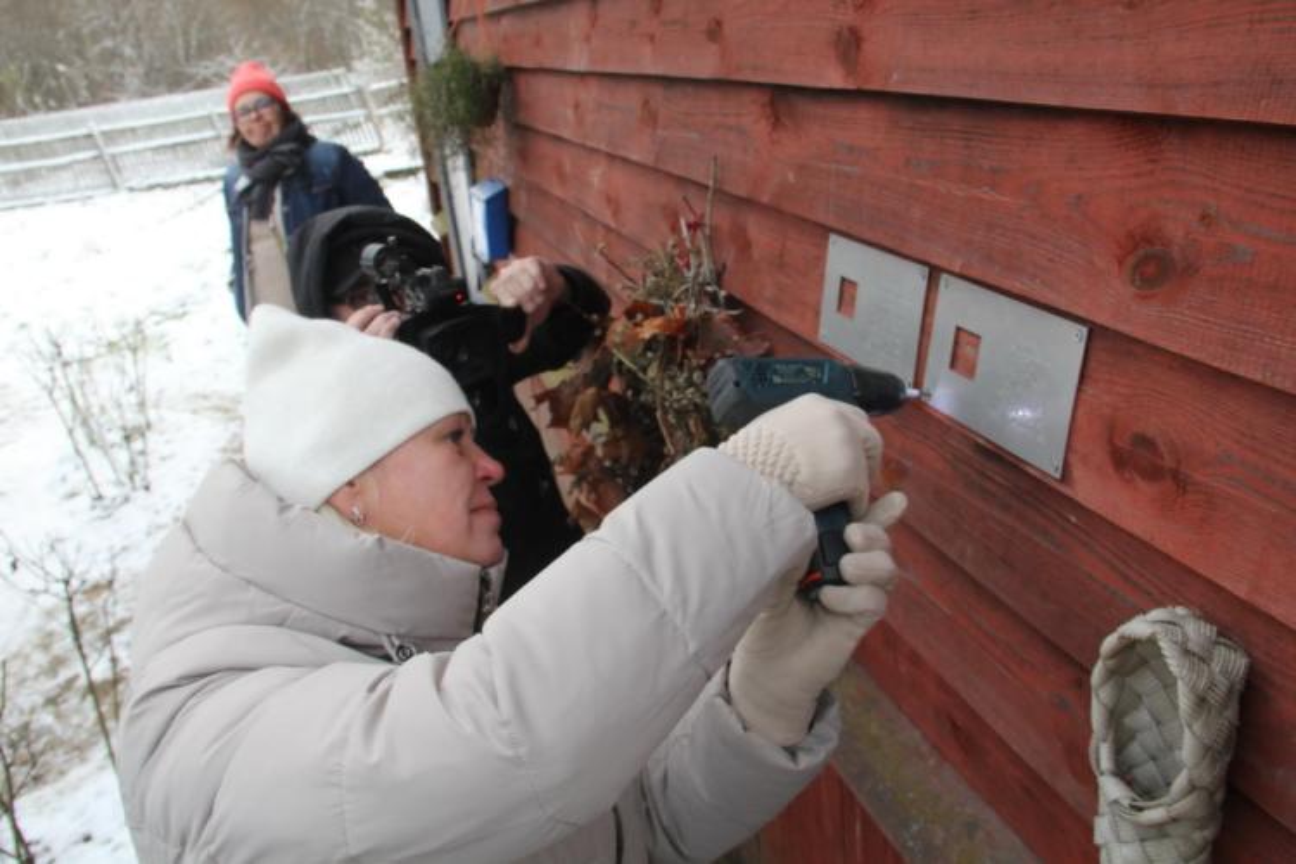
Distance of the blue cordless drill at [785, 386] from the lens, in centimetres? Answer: 87.0 cm
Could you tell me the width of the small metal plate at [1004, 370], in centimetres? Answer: 16.9 cm
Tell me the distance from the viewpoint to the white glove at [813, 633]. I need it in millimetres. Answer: 817 mm
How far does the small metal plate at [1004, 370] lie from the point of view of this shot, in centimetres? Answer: 85.8 cm
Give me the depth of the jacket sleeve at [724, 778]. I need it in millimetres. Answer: 885 mm
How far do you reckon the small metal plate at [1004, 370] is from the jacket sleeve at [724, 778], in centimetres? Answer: 39.4 cm
